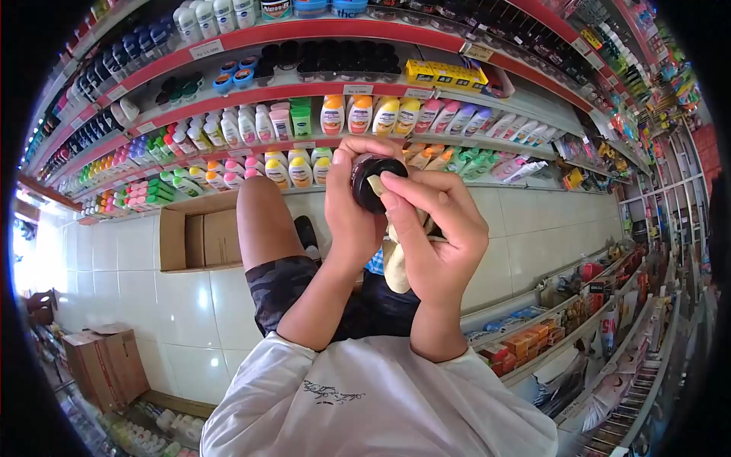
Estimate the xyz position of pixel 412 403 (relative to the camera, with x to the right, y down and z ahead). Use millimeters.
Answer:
(50, 205, 218)

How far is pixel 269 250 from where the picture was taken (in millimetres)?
410

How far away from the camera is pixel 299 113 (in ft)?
1.868

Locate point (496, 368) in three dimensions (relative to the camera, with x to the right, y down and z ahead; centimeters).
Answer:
(42.1, 46.1, 59.3)

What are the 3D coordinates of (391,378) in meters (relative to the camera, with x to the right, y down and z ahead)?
(0.027, 0.193, 0.259)

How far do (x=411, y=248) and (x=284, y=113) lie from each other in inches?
22.16

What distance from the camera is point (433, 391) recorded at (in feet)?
0.825

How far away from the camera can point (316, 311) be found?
0.281 m

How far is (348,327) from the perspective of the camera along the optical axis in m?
0.419

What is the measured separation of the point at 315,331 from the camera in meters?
0.292

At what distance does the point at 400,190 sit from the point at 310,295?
0.624 feet

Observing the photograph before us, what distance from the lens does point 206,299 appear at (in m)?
1.892

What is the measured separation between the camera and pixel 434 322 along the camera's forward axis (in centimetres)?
23.9

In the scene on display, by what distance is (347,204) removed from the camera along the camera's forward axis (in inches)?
7.44
